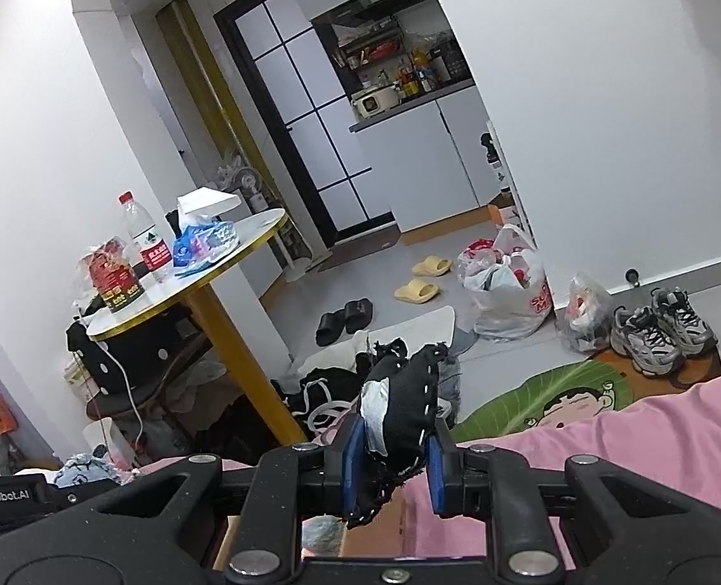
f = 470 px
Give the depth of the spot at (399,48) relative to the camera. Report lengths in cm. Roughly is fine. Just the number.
255
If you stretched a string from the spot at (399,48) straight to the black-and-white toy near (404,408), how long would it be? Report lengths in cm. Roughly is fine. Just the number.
286
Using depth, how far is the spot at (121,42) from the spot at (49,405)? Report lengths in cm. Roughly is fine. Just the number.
139
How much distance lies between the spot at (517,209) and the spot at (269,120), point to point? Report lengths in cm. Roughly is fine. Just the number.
208
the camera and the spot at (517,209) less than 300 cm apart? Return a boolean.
True
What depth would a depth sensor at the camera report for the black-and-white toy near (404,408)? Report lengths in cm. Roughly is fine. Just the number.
12
